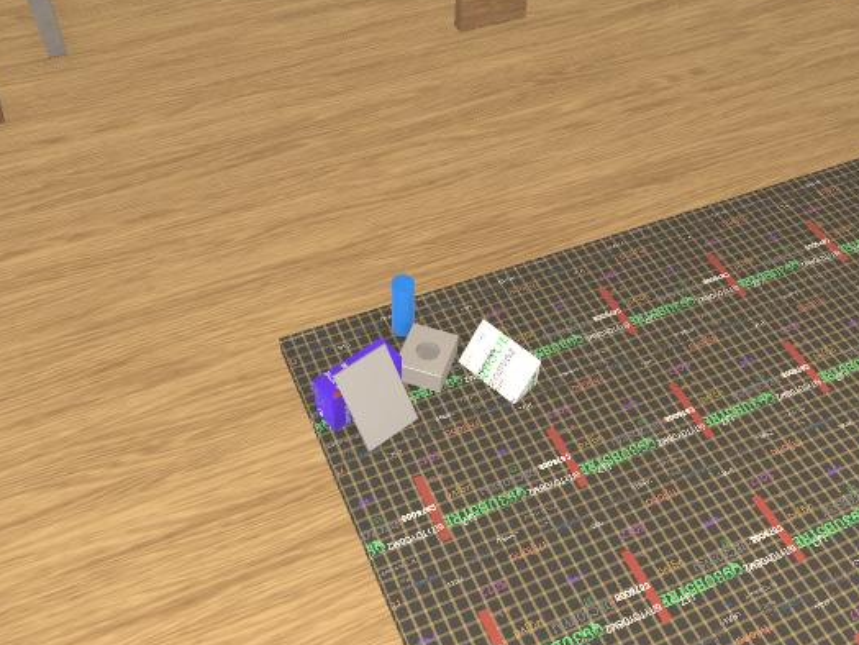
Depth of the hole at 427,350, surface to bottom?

Roughly 1.2 cm

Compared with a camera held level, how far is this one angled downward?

Roughly 50 deg

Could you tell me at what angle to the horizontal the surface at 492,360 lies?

Roughly 49 deg

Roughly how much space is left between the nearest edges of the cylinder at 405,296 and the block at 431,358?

Roughly 0.7 cm

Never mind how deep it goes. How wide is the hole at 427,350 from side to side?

Roughly 2.8 cm

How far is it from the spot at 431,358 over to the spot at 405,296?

Roughly 7.9 cm

